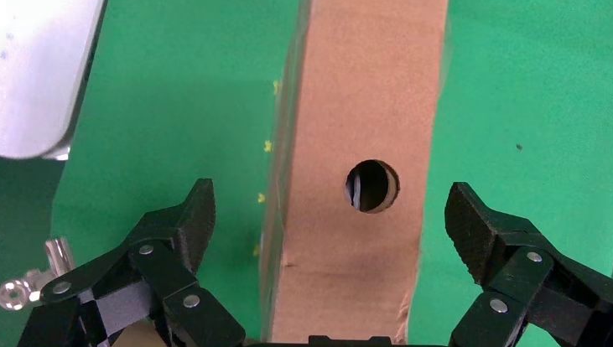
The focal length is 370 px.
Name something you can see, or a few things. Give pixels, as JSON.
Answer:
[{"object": "box", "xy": [363, 91]}]

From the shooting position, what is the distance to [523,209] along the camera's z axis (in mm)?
310

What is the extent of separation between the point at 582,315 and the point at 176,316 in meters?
0.099

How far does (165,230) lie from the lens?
0.110 m

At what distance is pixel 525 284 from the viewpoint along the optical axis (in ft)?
0.292

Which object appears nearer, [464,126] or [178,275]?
[178,275]

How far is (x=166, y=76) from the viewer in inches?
10.81

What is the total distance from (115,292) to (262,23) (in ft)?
0.775

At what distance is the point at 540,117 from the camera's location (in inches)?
12.19

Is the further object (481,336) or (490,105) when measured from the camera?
(490,105)

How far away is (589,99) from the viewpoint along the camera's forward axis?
311 millimetres

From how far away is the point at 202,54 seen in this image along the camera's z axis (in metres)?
0.275

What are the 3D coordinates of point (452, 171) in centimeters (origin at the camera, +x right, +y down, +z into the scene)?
(12.3, -0.2, 30.5)

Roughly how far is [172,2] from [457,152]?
256mm

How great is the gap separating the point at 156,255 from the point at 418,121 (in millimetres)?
90

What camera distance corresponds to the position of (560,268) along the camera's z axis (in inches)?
3.89

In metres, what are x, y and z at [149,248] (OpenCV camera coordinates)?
(-0.043, 0.021, 0.101)
